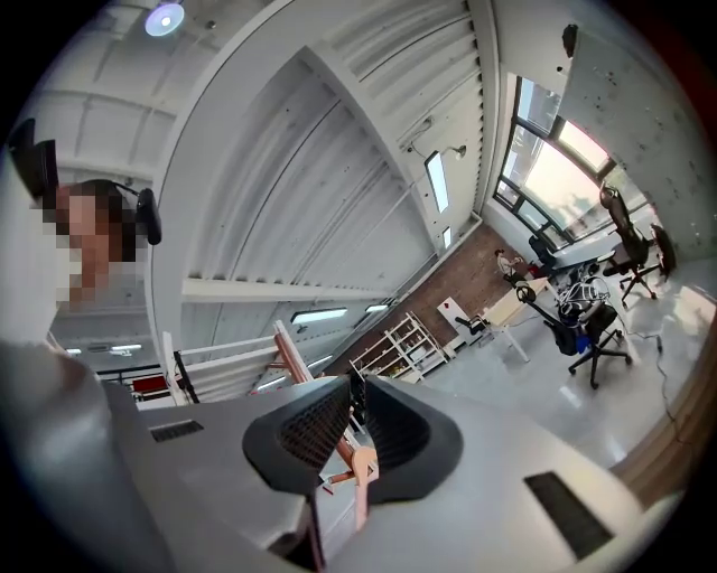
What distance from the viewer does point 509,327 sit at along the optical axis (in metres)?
3.103

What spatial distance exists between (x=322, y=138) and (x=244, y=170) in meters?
0.633

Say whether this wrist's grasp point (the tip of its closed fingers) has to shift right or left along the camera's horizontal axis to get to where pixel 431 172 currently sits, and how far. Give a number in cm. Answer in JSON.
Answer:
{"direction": "right", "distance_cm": 80.2}

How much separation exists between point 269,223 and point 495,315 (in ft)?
11.386

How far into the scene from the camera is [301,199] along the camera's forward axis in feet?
4.551

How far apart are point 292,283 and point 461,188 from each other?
3.841m

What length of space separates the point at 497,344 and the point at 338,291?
3652 mm

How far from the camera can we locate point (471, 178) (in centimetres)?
291.3

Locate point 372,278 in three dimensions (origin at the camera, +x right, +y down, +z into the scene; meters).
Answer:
(0.335, -0.266, 3.756)

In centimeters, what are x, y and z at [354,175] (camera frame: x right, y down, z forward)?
(-2.9, -114.8, 149.5)

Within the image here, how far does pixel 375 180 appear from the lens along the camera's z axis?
1.697 meters

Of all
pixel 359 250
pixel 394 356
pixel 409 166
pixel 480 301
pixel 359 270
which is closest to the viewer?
pixel 409 166

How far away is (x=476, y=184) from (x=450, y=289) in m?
3.126

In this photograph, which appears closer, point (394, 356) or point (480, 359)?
point (480, 359)

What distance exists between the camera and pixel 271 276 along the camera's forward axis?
1.889 metres

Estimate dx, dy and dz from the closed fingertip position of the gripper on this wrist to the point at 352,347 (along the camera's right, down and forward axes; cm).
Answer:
(-18.4, 207.1, 592.9)

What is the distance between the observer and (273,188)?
115.0cm

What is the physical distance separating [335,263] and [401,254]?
1.878 metres

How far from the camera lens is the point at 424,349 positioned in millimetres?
5140

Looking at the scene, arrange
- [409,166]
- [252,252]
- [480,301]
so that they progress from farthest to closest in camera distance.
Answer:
[480,301] > [409,166] > [252,252]

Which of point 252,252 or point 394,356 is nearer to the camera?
point 252,252

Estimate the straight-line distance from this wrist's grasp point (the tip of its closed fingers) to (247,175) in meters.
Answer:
1.431

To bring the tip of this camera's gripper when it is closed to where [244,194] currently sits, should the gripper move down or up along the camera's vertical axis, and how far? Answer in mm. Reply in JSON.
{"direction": "up", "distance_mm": 775}

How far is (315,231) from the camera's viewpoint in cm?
178.4

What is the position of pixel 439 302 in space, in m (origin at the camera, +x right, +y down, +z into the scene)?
(2.648, 0.412, 5.119)

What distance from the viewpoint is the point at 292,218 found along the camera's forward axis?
4.889ft

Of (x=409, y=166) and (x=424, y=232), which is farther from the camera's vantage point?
(x=424, y=232)
